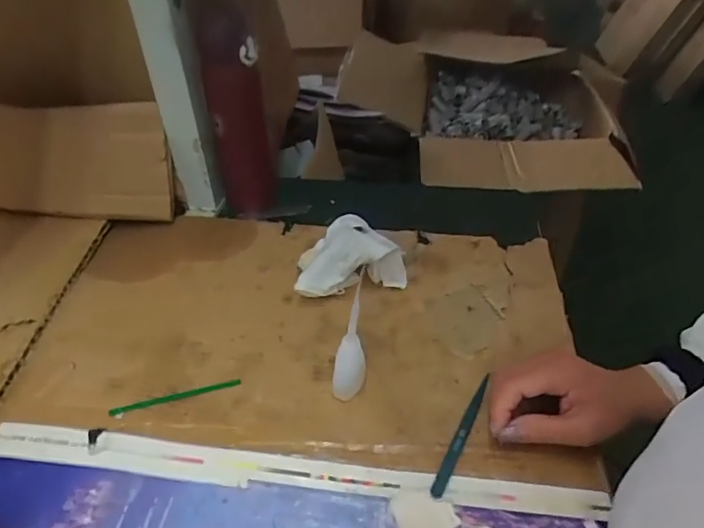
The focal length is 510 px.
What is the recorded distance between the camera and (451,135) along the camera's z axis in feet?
4.697

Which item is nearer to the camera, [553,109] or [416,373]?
[416,373]

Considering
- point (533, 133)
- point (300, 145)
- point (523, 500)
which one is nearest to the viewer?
point (523, 500)

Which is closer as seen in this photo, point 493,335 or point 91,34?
point 493,335

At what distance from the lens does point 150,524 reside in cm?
35.3

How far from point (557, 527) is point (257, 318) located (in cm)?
30.7

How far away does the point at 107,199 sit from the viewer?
59.4 centimetres

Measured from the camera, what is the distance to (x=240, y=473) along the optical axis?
381 mm

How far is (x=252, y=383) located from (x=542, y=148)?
3.714 ft

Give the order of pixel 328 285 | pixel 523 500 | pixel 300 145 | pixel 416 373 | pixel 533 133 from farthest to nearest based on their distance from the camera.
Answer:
1. pixel 533 133
2. pixel 300 145
3. pixel 328 285
4. pixel 416 373
5. pixel 523 500

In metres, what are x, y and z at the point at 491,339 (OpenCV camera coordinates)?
(0.133, 0.073, 0.484)

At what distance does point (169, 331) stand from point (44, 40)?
0.364 metres

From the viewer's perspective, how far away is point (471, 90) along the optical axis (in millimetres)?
1753

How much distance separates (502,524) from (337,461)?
0.126m

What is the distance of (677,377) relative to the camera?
399mm

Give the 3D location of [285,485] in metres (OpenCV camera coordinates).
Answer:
(-0.050, 0.164, 0.375)

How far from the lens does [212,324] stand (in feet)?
1.598

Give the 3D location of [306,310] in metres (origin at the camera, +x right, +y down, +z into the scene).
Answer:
(-0.046, 0.048, 0.513)

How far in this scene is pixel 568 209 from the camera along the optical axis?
4.380 ft

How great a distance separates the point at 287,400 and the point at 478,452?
0.528 feet

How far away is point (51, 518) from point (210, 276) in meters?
0.258

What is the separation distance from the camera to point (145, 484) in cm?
37.2

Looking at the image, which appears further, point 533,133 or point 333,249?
point 533,133
